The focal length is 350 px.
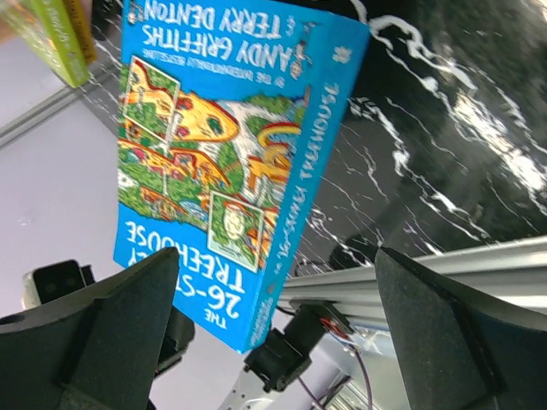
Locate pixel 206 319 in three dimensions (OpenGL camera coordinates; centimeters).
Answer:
(-4.4, -7.5, -22.6)

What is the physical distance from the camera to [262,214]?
18.1cm

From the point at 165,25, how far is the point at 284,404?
90.6 centimetres

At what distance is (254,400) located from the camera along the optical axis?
537mm

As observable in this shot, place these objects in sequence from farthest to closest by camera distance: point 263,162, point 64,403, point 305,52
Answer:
1. point 263,162
2. point 305,52
3. point 64,403

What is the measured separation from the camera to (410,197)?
234 mm

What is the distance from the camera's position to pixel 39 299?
310mm

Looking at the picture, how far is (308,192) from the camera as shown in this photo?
0.587ft

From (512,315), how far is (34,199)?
3.219 ft

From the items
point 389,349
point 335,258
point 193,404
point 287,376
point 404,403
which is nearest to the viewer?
point 335,258

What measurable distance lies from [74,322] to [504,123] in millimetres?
178

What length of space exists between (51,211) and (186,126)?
80.2 cm

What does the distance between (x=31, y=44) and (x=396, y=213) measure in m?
0.42

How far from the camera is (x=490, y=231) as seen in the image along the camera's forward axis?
203mm

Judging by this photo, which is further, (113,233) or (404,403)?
(113,233)

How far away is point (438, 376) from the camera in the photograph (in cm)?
8.9

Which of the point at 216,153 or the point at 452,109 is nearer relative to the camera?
the point at 452,109

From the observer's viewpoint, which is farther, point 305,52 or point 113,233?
point 113,233

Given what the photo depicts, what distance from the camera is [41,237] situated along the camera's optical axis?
0.81m

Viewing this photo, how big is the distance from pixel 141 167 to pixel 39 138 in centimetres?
82.0

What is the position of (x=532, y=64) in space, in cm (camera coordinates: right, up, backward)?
(9.9, 5.4, -13.0)

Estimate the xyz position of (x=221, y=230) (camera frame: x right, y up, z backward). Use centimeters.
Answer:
(-3.0, -1.5, -20.1)

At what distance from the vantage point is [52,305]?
8.7 cm
